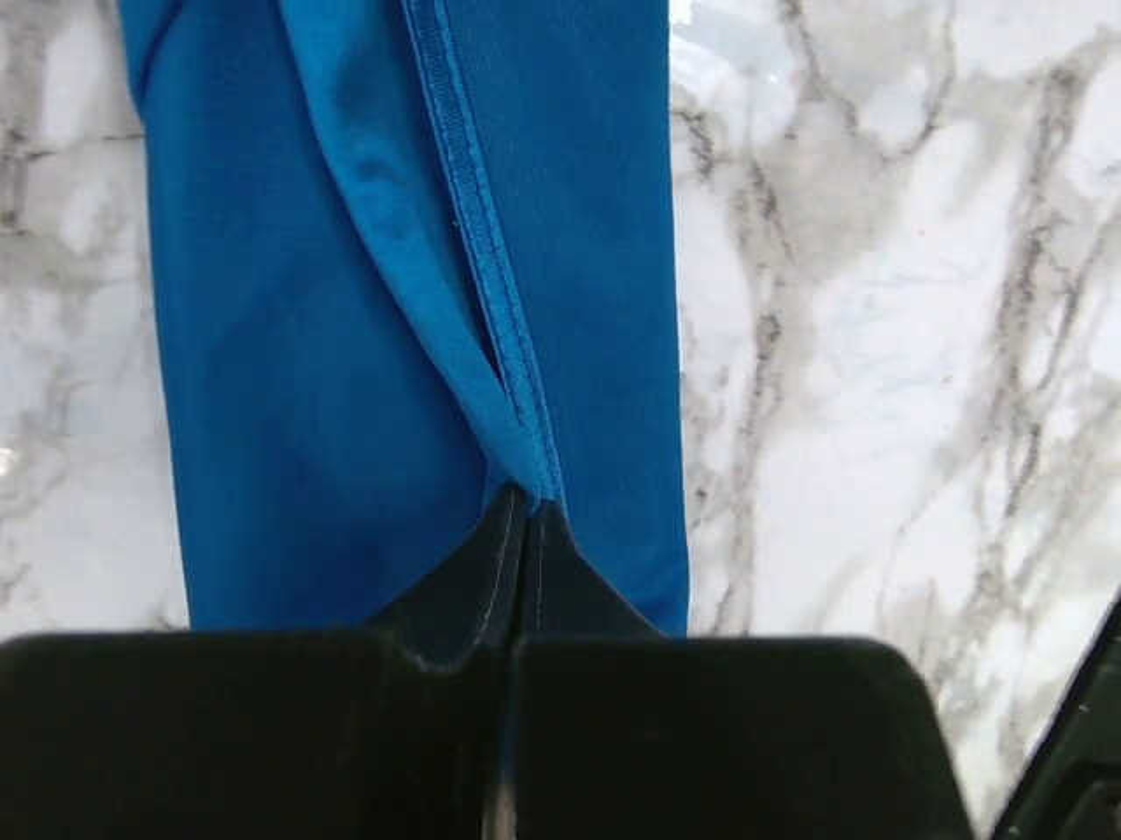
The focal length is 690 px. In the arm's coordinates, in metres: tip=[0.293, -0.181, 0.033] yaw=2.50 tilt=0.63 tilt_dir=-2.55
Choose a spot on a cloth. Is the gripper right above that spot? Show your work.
Cloth: pixel (410, 209)
Spot straight below the gripper: (523, 489)
Gap right in the image ≈ -0.022 m
Gap up in the image ≈ 0.063 m
Image right, in the arm's axes = (cos(yaw), sin(yaw)) = (cos(2.50), sin(2.50)) = (-0.801, 0.598)
Image up, in the arm's axes = (-sin(yaw), cos(yaw)) = (-0.598, -0.801)
Move = gap right × image right + gap up × image up = -0.022 × (-0.801, 0.598) + 0.063 × (-0.598, -0.801) = (-0.020, -0.064) m
Goal = tip + move = (0.293, -0.181) + (-0.020, -0.064) = (0.273, -0.245) m
Length of the move = √((-0.020)² + (-0.064)²) = 0.067 m
Lined up (within 0.02 m)? 0.067 ≥ 0.02, so no
